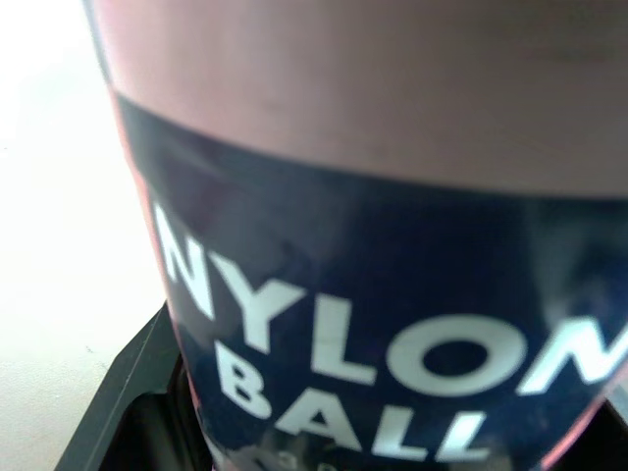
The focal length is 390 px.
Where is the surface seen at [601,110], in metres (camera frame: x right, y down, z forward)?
(0.028, -0.012, 0.037)

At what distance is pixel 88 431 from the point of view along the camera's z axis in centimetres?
5.5

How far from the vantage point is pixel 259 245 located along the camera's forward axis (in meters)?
0.047

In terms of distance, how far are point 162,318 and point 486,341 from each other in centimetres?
5.4

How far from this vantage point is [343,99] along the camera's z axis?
0.038 m

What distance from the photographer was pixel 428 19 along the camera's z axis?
0.034 meters

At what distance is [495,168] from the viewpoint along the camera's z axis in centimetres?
3.9

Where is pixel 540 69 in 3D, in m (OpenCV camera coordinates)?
(0.021, -0.015, 0.035)

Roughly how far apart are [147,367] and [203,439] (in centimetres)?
1.6

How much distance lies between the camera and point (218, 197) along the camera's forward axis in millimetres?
46

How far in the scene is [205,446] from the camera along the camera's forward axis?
6.6cm

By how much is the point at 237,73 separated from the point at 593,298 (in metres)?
0.050

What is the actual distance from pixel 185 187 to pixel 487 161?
34 mm

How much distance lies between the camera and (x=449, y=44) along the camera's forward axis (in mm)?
35

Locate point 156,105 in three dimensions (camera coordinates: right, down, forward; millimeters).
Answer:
(-19, -15, 45)

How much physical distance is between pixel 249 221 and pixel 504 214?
0.028 metres

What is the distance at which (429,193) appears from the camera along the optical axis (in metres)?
0.040
